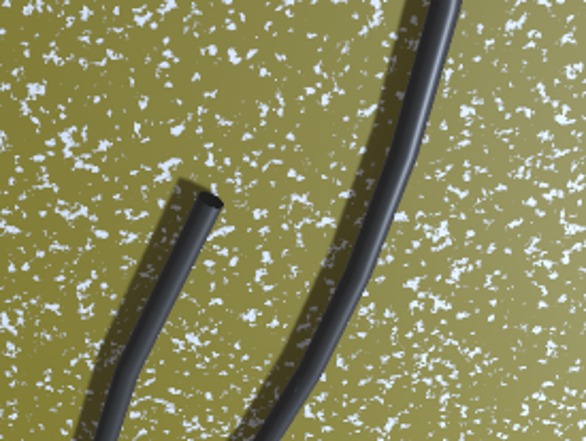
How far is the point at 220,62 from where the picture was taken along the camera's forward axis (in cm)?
17.9

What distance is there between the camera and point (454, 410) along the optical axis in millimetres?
228

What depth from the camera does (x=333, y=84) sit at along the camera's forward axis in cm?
18.3

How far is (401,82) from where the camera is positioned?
0.184 metres
